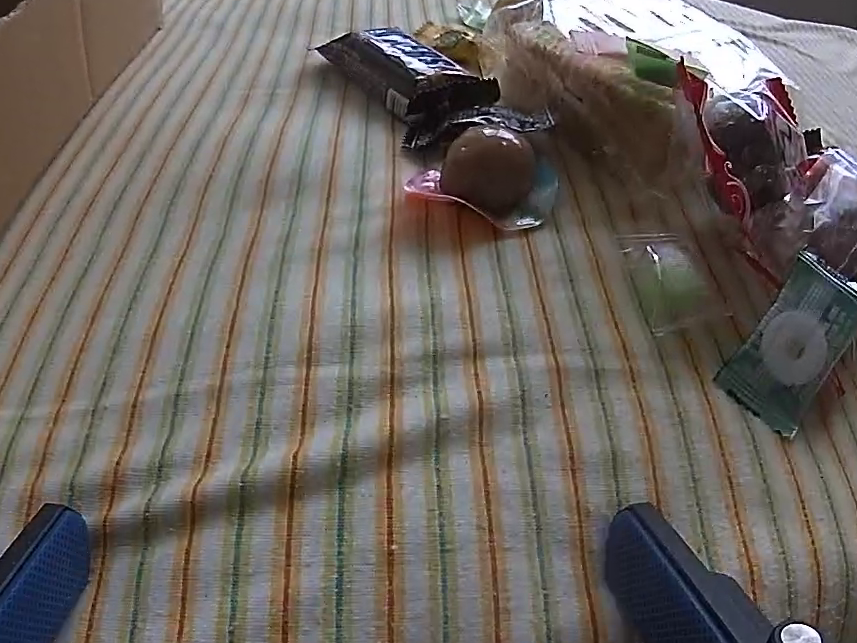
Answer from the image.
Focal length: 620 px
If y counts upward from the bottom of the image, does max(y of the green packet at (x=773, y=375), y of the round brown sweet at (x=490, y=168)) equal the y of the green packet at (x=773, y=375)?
No.
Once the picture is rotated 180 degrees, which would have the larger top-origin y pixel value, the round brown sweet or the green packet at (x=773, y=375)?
The round brown sweet.
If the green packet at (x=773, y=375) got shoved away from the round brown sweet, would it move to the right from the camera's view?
Yes.
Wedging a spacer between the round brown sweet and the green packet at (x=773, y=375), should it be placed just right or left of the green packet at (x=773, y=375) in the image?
Left.
